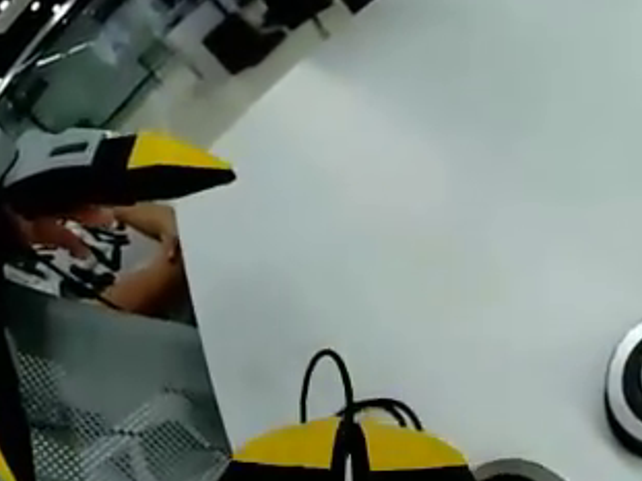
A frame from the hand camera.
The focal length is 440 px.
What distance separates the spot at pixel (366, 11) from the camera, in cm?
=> 46.1
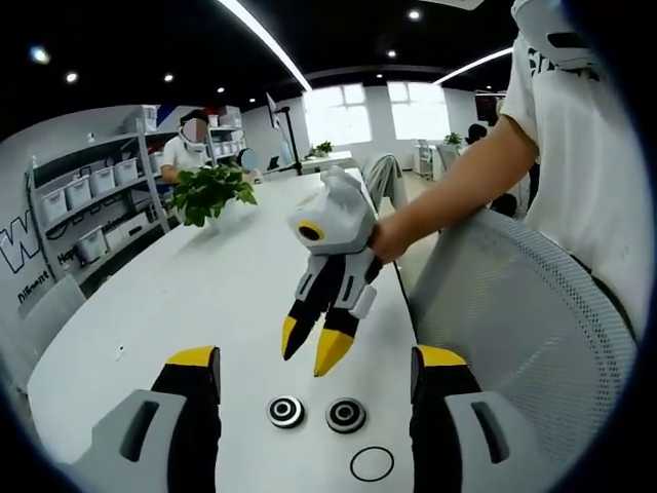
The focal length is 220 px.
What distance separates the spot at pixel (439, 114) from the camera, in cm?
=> 449.9
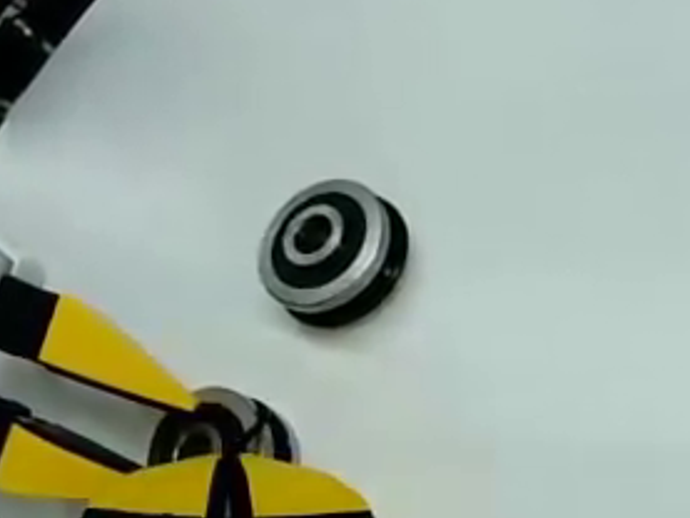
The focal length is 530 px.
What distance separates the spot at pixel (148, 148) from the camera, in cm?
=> 26.1
